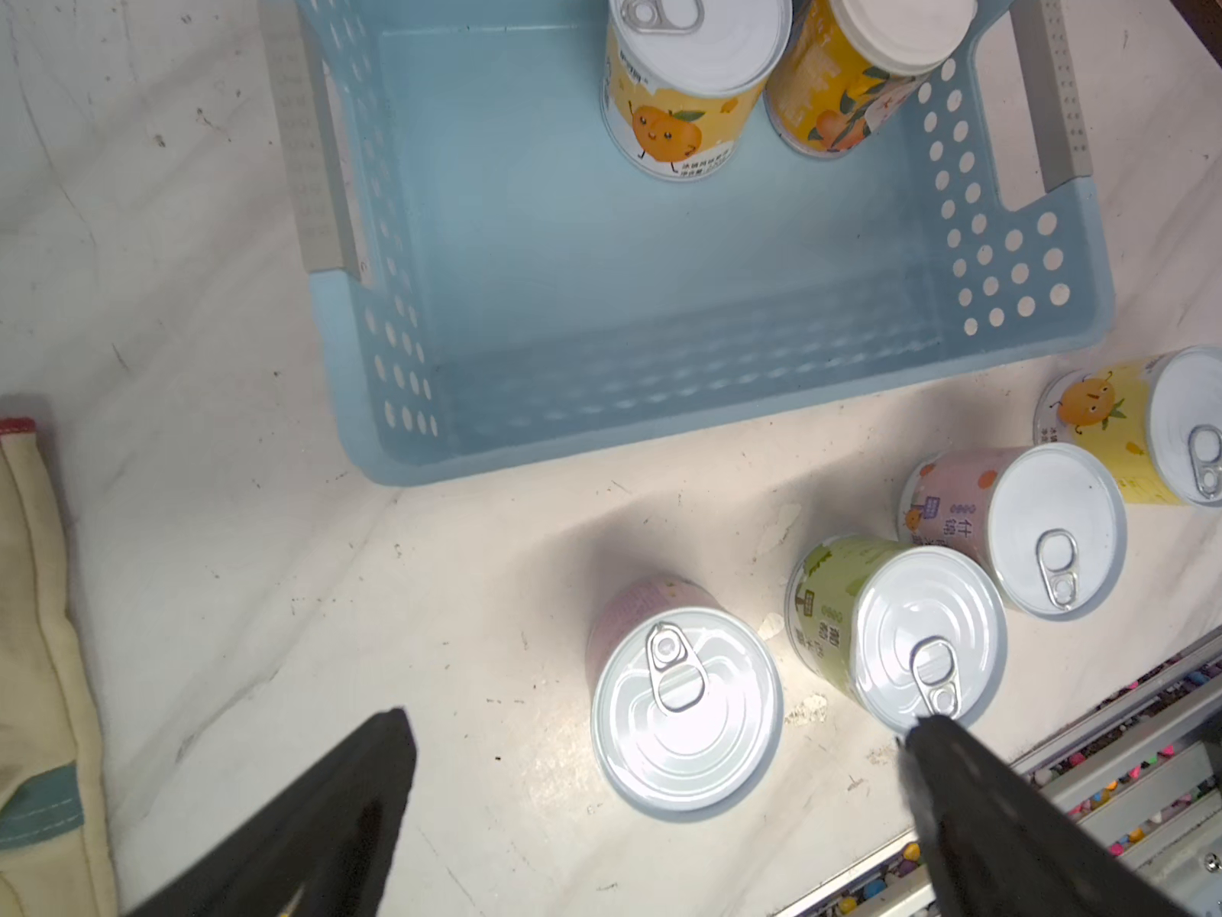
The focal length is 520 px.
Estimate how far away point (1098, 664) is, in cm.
30.5
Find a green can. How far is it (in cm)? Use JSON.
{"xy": [894, 613], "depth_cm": 21.4}
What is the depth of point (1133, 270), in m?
0.324
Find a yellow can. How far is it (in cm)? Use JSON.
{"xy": [864, 52], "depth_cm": 21.3}
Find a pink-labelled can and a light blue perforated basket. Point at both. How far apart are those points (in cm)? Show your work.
Pink-labelled can: at (1026, 507), depth ~ 23.0 cm
Light blue perforated basket: at (553, 303), depth ~ 25.0 cm
Offset across the image ~ 23.4 cm
Depth offset = 25.0 - 23.0 = 2.0 cm
Distance = sqrt(offset across the image**2 + depth offset**2) = sqrt(23.4**2 + 2.0**2) = 23.5 cm
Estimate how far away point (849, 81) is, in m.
0.228
